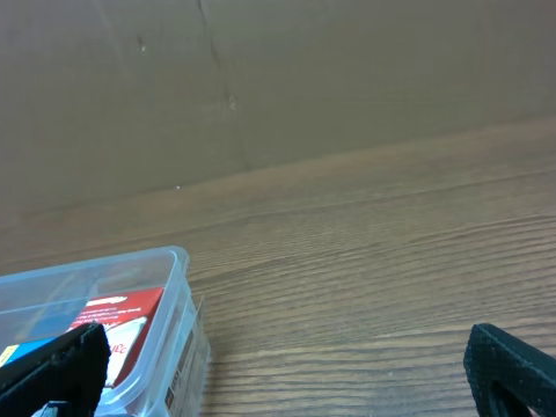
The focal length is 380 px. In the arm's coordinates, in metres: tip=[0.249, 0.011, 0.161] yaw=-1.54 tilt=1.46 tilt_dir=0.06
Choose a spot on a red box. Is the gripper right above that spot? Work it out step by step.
Red box: pixel (117, 324)
Where the gripper would land: below the picture
Gap right in the picture ≈ -0.143 m
Gap up in the picture ≈ 0.120 m
Picture right, in the arm's axes = (cos(yaw), sin(yaw)) = (cos(-1.54), sin(-1.54)) = (0.031, -1.000)
Picture up, in the arm's axes = (-sin(yaw), cos(yaw)) = (1.000, 0.031)
Move = gap right × picture right + gap up × picture up = -0.143 × (0.031, -1.000) + 0.120 × (1.000, 0.031) = (0.116, 0.147) m
Goal = tip + move = (0.249, 0.011) + (0.116, 0.147) = (0.365, 0.158) m
Length of the move = √(0.116² + 0.147²) = 0.187 m
Lined up (within 0.02 m)? 0.187 ≥ 0.02, so no
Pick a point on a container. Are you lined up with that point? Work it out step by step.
Container: pixel (175, 278)
Where the gripper would land: below the picture
Gap right in the picture ≈ -0.099 m
Gap up in the picture ≈ 0.141 m
Picture right, in the arm's axes = (cos(yaw), sin(yaw)) = (cos(-1.54), sin(-1.54)) = (0.031, -1.000)
Picture up, in the arm's axes = (-sin(yaw), cos(yaw)) = (1.000, 0.031)
Move = gap right × picture right + gap up × picture up = -0.099 × (0.031, -1.000) + 0.141 × (1.000, 0.031) = (0.138, 0.103) m
Goal = tip + move = (0.249, 0.011) + (0.138, 0.103) = (0.387, 0.114) m
Length of the move = √(0.138² + 0.103²) = 0.172 m
Lined up (within 0.02 m)? 0.172 ≥ 0.02, so no
